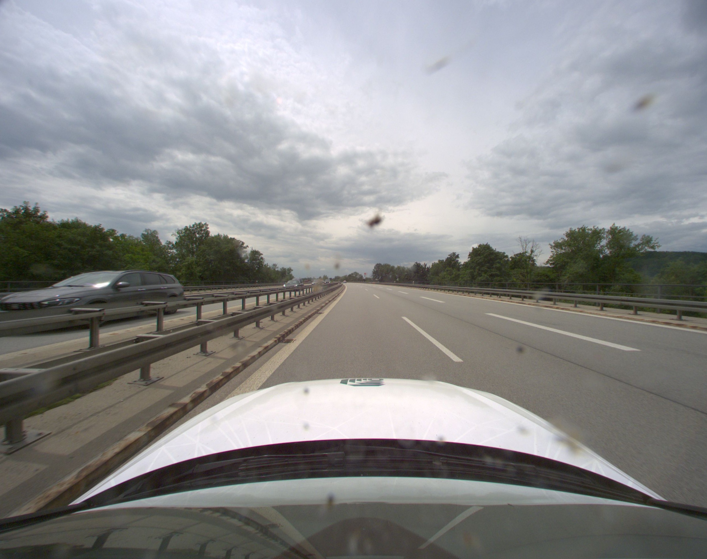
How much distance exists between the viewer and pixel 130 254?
35.2 metres

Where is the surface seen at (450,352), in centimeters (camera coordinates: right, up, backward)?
(185, -147, -533)

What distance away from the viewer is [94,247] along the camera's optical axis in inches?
1125

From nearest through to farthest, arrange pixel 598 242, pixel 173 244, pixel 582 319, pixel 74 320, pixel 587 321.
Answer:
pixel 74 320 < pixel 587 321 < pixel 582 319 < pixel 598 242 < pixel 173 244

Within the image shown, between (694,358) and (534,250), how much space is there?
47.5m

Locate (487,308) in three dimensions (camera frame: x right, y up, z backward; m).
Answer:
(6.24, -1.46, -12.80)

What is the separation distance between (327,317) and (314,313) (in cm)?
132

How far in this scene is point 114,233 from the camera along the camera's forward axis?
29.6m

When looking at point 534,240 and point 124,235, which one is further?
point 534,240

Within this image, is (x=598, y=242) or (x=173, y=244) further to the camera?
(x=173, y=244)

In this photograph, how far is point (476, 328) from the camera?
25.5ft

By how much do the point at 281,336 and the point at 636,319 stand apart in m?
11.4

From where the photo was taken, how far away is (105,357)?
8.64 ft

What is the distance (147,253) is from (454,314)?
4372cm

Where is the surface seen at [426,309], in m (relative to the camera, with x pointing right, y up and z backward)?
(3.37, -1.53, -13.08)

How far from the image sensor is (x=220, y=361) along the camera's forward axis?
447 centimetres

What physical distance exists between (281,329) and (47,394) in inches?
213

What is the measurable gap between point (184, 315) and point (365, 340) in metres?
5.98

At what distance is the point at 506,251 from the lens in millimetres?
50280

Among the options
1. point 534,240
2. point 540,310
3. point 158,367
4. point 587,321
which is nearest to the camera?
point 158,367

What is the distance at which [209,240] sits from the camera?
6102 cm

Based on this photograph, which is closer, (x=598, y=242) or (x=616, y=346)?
(x=616, y=346)

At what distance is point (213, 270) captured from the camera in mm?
57256
